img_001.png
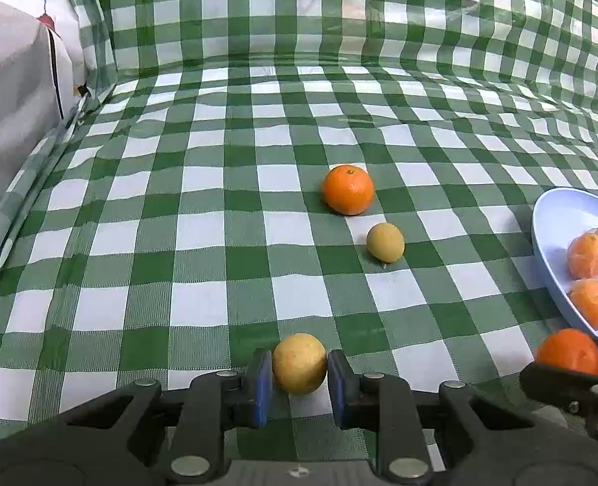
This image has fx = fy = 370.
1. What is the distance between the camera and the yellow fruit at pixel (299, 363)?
14.3 cm
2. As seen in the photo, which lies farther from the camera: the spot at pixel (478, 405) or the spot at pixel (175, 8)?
the spot at pixel (175, 8)
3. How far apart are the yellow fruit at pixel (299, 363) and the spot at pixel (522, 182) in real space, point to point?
30.5 cm
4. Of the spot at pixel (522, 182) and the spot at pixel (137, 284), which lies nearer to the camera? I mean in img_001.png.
the spot at pixel (137, 284)
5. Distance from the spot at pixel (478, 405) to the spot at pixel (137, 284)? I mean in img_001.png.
19.8 cm
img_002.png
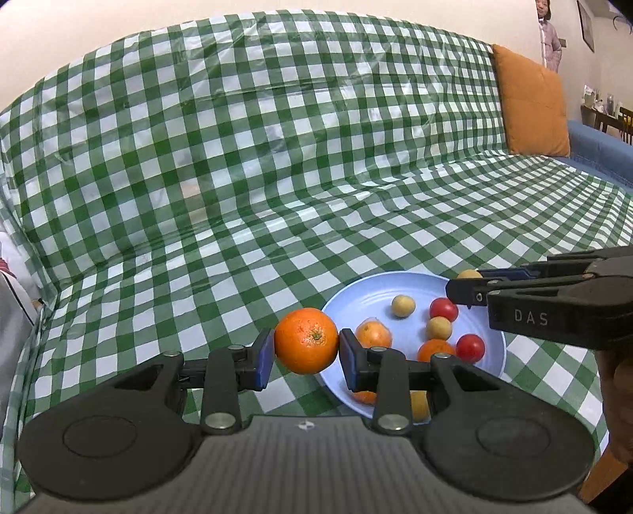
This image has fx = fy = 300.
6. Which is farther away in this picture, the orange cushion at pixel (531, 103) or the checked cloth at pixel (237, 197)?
the orange cushion
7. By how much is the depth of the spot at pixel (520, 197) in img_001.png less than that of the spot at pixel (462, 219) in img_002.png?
17.2 cm
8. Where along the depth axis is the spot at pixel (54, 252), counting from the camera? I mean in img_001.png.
22.2 cm
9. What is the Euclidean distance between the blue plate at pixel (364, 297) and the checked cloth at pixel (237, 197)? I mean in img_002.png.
32.9 cm
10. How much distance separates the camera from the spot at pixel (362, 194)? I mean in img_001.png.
26.7 cm
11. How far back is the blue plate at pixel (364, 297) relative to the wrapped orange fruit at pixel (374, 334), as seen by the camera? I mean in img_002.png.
8.1 cm
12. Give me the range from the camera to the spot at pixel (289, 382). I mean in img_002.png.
27.2 cm
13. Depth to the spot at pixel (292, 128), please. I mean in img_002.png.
54.2 cm
